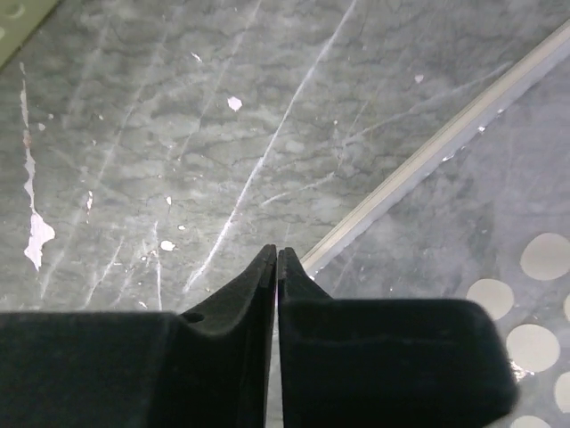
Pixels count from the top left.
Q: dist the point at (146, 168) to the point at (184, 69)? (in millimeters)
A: 59 mm
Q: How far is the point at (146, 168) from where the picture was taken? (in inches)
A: 7.9 in
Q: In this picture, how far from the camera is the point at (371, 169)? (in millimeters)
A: 195 mm
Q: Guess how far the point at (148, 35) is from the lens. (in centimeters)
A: 18.0 cm
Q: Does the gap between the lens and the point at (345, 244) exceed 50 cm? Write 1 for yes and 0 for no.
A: 0
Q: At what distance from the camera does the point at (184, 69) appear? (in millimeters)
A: 184 mm
